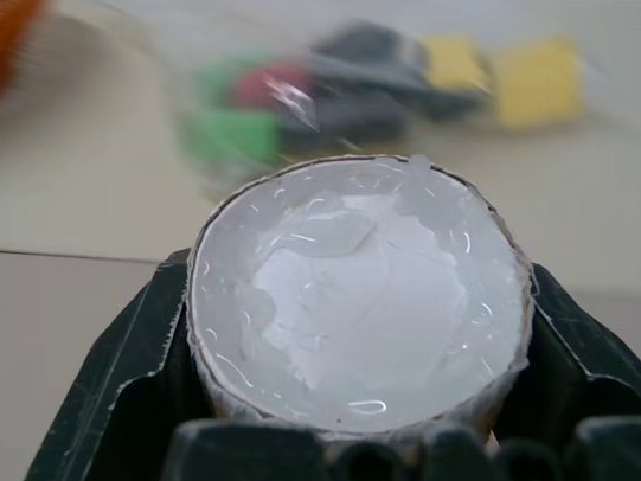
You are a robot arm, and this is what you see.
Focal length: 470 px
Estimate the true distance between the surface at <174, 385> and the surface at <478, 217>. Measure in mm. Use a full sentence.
A string stretched from the surface at <174, 385> to the surface at <478, 217> would measure 52mm.
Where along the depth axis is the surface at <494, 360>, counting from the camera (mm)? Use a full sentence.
The surface at <494, 360> is at a depth of 61mm.
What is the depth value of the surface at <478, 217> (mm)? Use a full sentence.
The z-distance from the camera to the surface at <478, 217> is 75mm.
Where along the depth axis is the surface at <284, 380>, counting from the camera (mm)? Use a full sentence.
The range from the camera to the surface at <284, 380> is 60mm.
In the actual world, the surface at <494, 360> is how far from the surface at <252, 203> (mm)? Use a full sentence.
The distance of the surface at <494, 360> from the surface at <252, 203> is about 43mm.
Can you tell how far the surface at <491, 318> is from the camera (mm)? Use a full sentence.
The camera's distance to the surface at <491, 318> comes out to 65mm.
